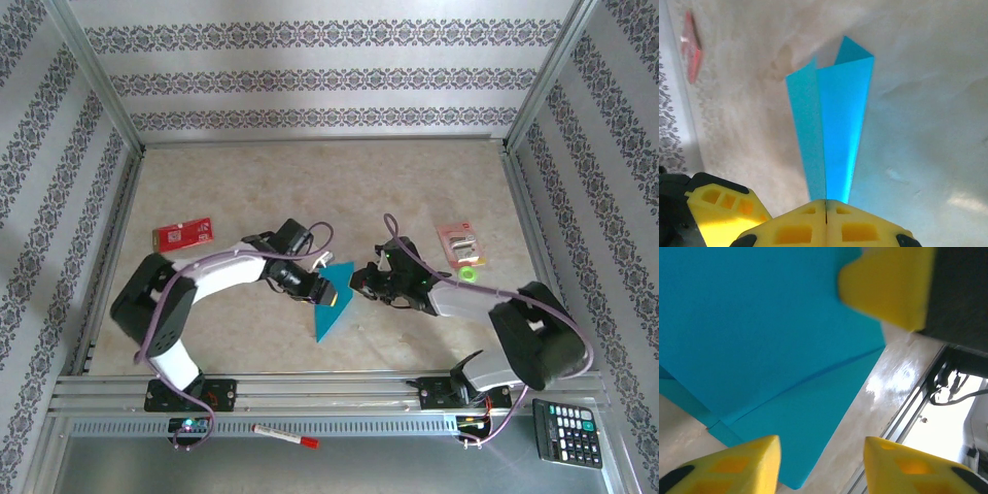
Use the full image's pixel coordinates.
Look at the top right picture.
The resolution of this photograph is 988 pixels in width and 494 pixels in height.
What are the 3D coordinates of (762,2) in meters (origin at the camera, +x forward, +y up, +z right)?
(0.196, 0.108, -0.054)

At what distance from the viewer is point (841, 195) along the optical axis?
152mm

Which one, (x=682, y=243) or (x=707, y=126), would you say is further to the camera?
(x=707, y=126)

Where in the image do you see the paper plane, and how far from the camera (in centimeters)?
(832, 120), 13.9 centimeters

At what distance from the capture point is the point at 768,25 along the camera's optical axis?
0.20 meters

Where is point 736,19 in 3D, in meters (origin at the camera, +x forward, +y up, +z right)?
(0.248, 0.117, -0.099)

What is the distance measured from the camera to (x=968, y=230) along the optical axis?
0.315ft

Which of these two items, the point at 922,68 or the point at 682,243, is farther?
the point at 682,243

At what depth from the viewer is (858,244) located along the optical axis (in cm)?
5.9

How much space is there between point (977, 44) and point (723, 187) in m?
0.17

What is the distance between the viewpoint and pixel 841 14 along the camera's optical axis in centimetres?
12.9

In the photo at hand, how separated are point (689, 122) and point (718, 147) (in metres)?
0.27

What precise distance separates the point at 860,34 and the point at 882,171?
7.9 centimetres

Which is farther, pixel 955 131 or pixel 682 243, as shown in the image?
pixel 682 243

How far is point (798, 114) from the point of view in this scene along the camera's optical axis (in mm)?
176

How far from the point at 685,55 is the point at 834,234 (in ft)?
1.76

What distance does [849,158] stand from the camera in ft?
0.46

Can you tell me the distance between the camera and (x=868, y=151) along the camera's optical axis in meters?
0.13
